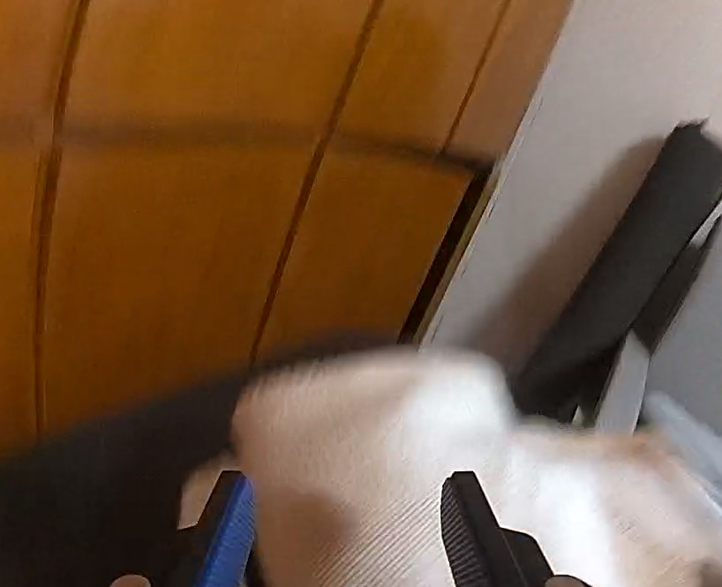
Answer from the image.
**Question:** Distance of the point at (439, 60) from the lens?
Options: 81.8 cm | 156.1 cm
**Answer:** 81.8 cm

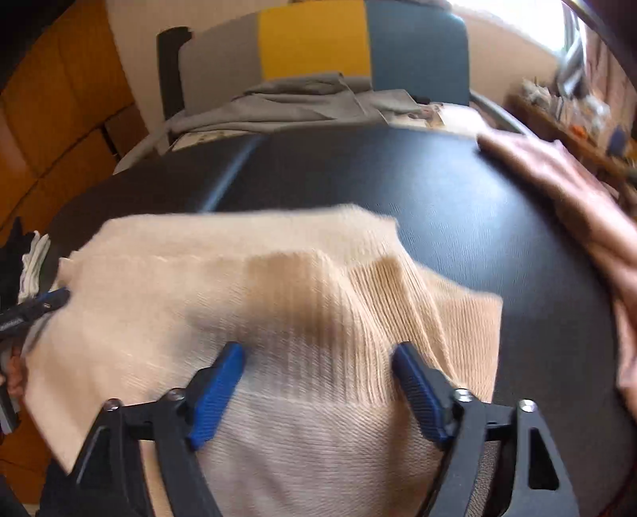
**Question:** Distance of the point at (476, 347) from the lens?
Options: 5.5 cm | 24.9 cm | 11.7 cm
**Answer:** 11.7 cm

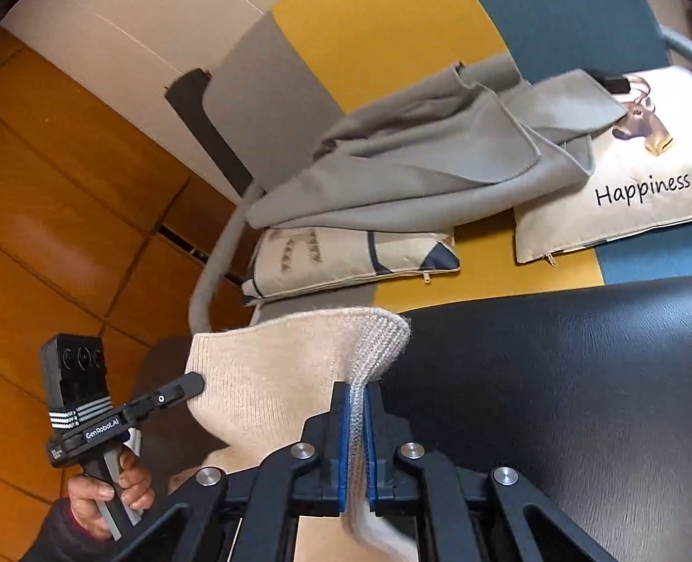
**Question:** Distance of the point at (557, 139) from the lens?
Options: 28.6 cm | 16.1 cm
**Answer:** 28.6 cm

